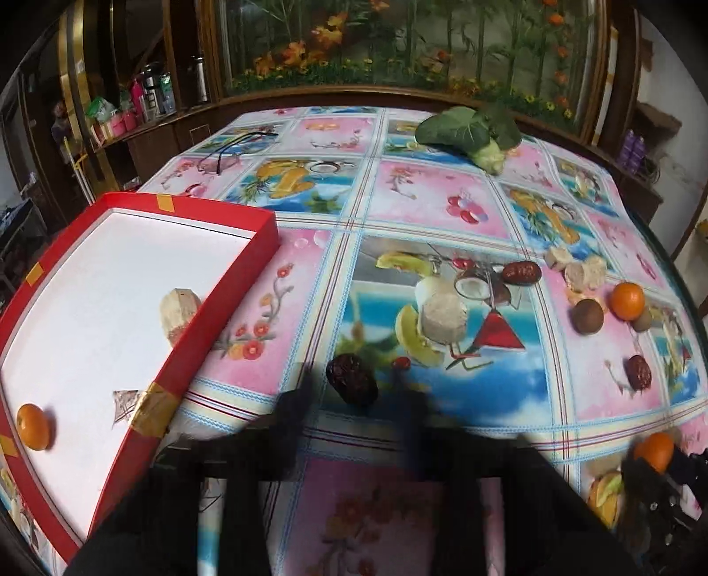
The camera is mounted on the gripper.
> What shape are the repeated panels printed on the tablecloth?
Four-sided, roughly rectangular
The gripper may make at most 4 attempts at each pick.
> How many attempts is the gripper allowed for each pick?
At most 4 attempts
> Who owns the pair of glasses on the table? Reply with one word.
Unknown
> Estimate the camera's range to the pale fruit chunk at column 177, row 308.
4.8 in
> Can you estimate how far the red tray at column 230, row 306 is from the dark red date at column 352, row 386?
3.3 in
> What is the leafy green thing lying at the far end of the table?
It looks like a leafy green vegetable with a pale stem end.
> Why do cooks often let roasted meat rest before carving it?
Resting helps the meat hold on to its juices when it is cut.
